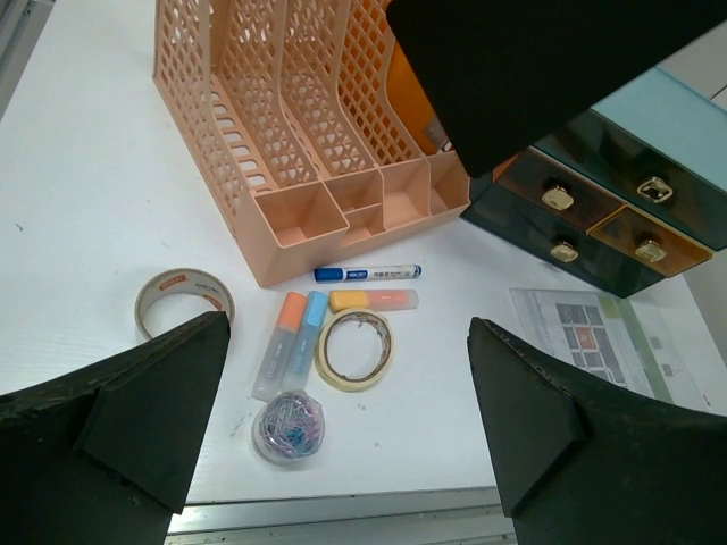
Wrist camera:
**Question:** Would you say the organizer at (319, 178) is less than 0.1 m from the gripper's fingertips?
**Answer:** No.

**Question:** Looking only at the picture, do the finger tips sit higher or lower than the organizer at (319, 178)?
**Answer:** Lower.

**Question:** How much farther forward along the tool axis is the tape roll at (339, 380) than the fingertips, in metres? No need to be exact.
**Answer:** 0.13 m.

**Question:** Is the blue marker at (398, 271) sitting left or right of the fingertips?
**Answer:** Right.

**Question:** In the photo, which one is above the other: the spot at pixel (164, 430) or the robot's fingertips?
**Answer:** The robot's fingertips.

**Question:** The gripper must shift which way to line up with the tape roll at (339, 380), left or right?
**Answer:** Left.

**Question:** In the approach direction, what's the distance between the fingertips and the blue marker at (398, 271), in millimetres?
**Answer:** 280 mm.

